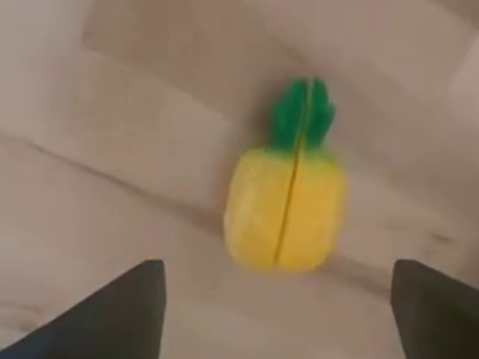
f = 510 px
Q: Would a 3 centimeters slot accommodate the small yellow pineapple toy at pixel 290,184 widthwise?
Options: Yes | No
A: No
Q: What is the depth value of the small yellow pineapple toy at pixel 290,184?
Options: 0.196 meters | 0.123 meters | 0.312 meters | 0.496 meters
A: 0.196 meters
